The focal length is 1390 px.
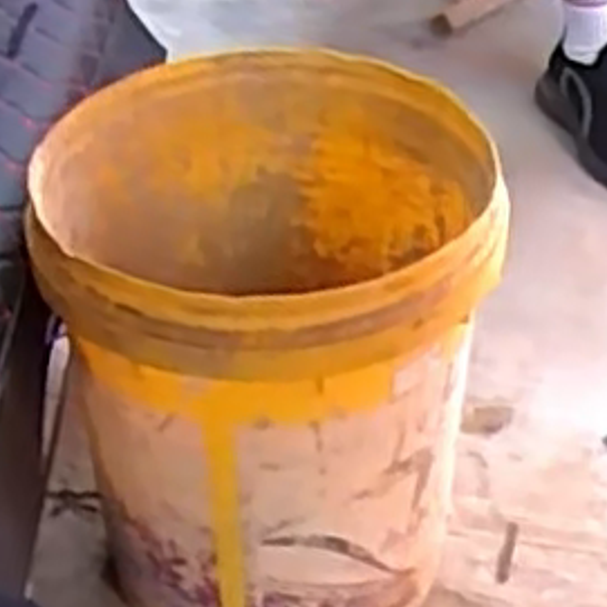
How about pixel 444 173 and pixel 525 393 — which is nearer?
pixel 444 173

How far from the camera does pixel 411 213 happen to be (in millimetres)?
1049

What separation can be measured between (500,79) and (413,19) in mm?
162

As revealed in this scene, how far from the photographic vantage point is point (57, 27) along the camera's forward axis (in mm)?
1170

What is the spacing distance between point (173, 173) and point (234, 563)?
0.318 metres

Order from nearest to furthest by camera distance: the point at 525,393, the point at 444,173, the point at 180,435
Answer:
the point at 180,435 < the point at 444,173 < the point at 525,393

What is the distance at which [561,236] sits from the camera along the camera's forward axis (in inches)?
58.33

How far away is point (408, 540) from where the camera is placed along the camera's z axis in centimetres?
99.4

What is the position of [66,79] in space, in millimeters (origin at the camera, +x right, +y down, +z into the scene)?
(-187, -176, 1095)

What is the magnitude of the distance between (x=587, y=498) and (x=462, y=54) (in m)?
0.775

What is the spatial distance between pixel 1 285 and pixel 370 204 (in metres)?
0.316

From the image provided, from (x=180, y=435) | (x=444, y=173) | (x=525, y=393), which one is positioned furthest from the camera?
(x=525, y=393)

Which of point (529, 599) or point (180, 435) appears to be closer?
point (180, 435)

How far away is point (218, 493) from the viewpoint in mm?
898

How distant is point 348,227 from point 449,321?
0.258m

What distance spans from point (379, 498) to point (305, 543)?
58mm

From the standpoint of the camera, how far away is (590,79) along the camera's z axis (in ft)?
4.952

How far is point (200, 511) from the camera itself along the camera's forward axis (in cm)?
91.6

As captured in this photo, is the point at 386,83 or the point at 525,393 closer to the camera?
the point at 386,83

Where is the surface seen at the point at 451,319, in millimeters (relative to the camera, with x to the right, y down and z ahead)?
(90, 10, 854)

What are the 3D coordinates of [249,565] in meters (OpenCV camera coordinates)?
(-0.037, 0.179, 0.942)

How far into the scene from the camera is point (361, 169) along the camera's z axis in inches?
41.66

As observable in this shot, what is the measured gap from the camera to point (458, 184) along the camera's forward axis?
98.9cm
